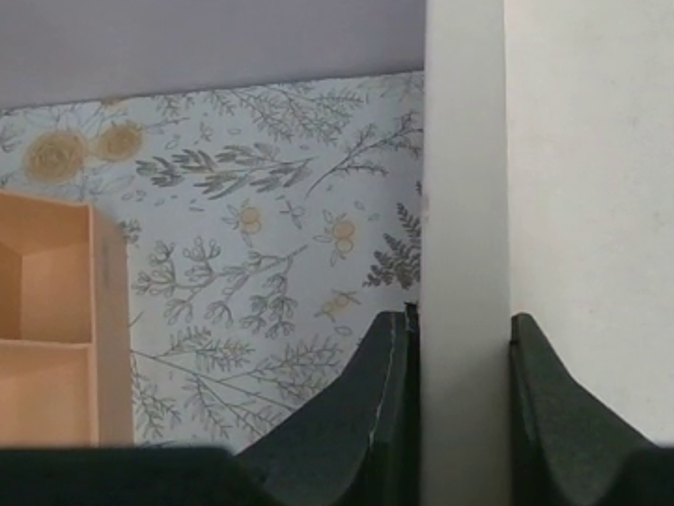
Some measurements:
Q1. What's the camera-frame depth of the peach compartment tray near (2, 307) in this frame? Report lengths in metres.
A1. 0.479

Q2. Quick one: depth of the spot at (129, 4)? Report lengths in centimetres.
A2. 46.2

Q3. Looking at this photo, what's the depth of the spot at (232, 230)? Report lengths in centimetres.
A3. 49.2

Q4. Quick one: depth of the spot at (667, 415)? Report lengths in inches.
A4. 5.8

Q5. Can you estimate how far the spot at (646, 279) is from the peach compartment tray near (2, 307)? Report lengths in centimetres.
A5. 40.5

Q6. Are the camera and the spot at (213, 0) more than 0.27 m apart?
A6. Yes.

